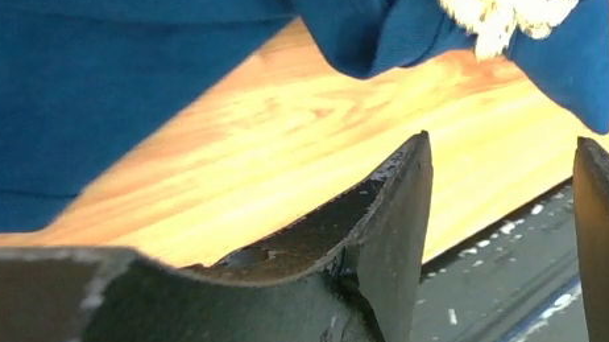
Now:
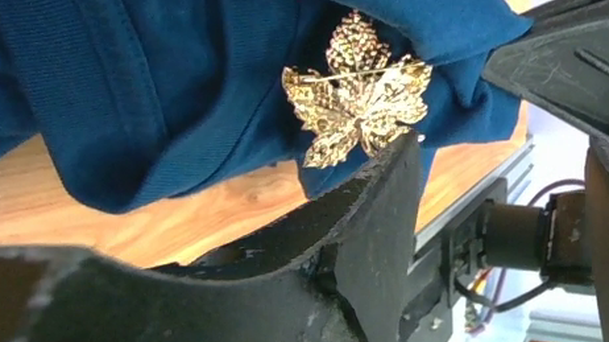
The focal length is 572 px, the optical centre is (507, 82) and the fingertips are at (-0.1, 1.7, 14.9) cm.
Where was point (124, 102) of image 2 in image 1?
out of view
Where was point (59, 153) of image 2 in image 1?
[316, 31]
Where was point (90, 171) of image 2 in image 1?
[339, 44]
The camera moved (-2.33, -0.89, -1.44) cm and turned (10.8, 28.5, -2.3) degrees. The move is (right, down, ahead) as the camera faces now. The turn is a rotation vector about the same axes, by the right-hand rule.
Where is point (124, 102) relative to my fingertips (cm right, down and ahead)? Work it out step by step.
In image 1: out of view, so can't triangulate
Estimated depth ≈ 13.6 cm
Right of the camera = (x - centre x) · depth / focal length = (124 - 507) · 13.6 / 572 = -9.1 cm
Down from the camera = (y - centre y) · depth / focal length = (102 - 82) · 13.6 / 572 = 0.5 cm
From the fingertips = (right, down, depth) - fingertips = (-9.1, 0.5, 13.6) - (-0.1, 1.7, 14.9) = (-9.0, -1.2, -1.3) cm
Between the fingers? no
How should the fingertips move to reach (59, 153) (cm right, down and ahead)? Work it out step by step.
In image 1: (316, 31)
Lens distortion: small
Corrected for the turn = (316, 31) rotated by (-10.8, -28.5, 2.3) degrees = (-105, 125)
Parallax in x = -105 - 59 = -164 px
Pixels from centre = -105 - 507 = -612 px
Depth = (focal length · move right - pixels from centre · move ahead) / parallax = (572 · (-2.33) - (-612) · (-1.44)) / (-164) = (-1332.76 - 881.28) / (-164) = -2214.04 / (-164) = 13.5 cm
Right of the camera = (x - centre x) · depth / focal length = (59 - 507) · 13.5 / 572 = -10.6 cm
Down from the camera = (y - centre y) · depth / focal length = (153 - 82) · 13.5 / 572 = 1.7 cm
From the fingertips = (right, down, depth) - fingertips = (-10.6, 1.7, 13.5) - (-0.1, 1.7, 14.9) = (-10.5, 0.0, -1.4) cm
Between the fingers? no
